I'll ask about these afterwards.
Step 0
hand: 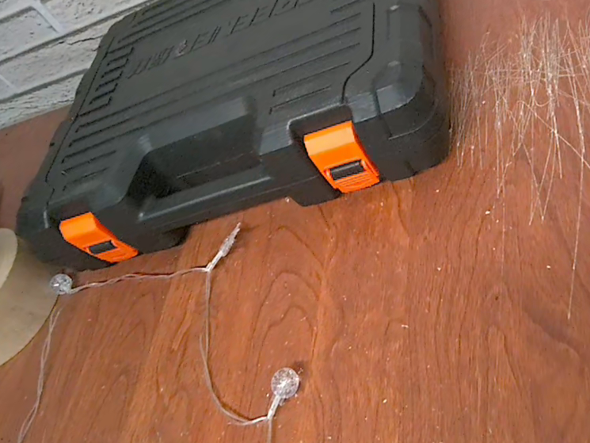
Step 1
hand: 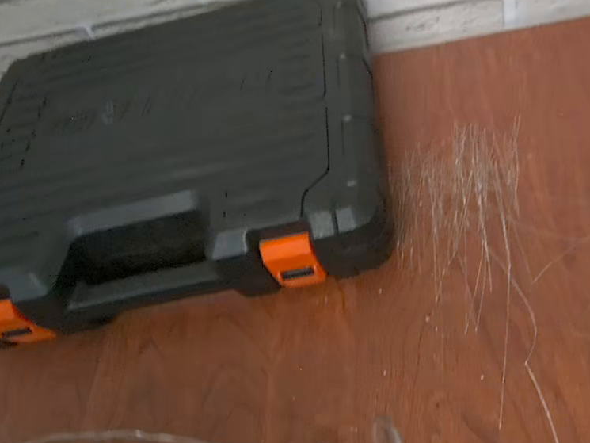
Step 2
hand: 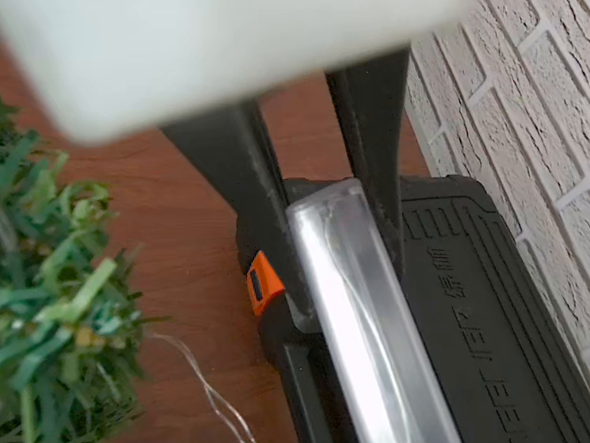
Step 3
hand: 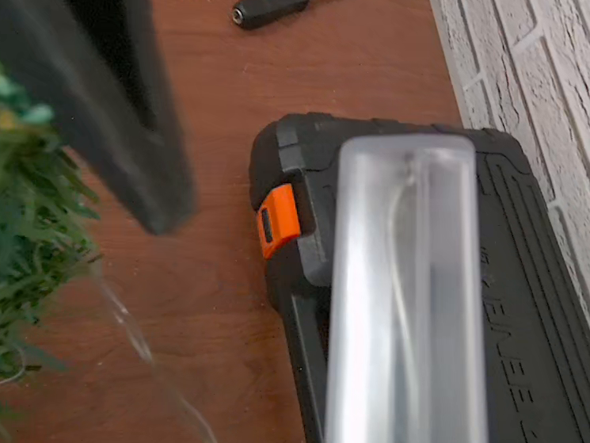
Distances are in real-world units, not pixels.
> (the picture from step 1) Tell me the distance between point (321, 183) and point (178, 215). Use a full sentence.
The actual distance between point (321, 183) and point (178, 215) is close to 10.8 centimeters.
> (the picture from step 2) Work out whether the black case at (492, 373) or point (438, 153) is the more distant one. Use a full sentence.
Of the black case at (492, 373) and point (438, 153), the more distant from the viewpoint is point (438, 153).
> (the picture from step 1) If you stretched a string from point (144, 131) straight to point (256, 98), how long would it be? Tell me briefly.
The Euclidean distance from point (144, 131) to point (256, 98) measures 9.6 centimeters.
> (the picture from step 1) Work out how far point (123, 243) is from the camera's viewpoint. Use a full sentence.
From where the picture was taken, point (123, 243) is about 44.0 centimeters away.
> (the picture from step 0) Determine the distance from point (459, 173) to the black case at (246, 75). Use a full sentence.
A string stretched from point (459, 173) to the black case at (246, 75) would measure 17.7 centimeters.
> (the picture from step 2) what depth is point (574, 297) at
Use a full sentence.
Seen from the camera, point (574, 297) lies at a depth of 48.9 centimeters.
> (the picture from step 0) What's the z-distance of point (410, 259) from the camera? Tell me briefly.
The camera's distance to point (410, 259) comes out to 34.1 centimeters.
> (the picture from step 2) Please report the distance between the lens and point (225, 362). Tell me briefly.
The depth of point (225, 362) is 43.2 centimeters.
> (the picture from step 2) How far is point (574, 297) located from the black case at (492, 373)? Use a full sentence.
The real-world distance between point (574, 297) and the black case at (492, 373) is approximately 13.8 centimeters.
